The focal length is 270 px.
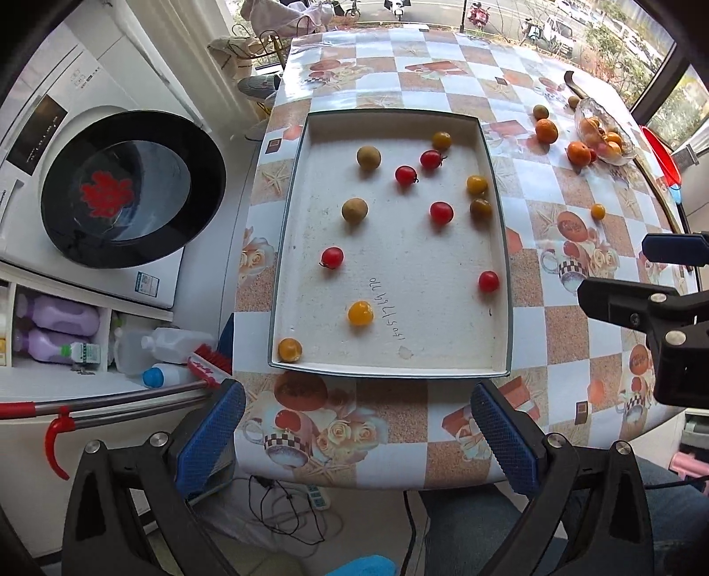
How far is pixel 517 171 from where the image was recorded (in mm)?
268

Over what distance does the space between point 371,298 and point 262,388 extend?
141mm

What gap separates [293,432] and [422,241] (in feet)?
0.743

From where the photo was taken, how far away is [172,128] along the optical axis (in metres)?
0.342

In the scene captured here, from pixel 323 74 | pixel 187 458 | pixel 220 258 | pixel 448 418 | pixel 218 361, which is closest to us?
pixel 187 458

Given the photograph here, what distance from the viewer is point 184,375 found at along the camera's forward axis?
26.01 inches

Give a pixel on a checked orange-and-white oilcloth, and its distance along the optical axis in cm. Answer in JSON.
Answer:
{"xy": [523, 169], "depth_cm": 26.8}

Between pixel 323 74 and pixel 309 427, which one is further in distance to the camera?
pixel 323 74

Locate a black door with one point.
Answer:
(129, 191)

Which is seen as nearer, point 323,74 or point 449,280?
point 449,280

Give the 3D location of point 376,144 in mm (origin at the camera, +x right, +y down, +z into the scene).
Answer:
(23, -190, 287)

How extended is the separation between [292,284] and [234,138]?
117.5cm

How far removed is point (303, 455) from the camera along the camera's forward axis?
234 millimetres

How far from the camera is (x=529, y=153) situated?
0.271m

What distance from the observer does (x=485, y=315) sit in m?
0.243

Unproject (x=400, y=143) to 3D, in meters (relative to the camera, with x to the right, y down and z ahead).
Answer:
(0.052, -0.190, 0.285)

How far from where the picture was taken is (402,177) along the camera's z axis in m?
0.258

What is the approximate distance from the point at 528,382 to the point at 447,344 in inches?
3.88

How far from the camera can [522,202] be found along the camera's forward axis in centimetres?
26.1
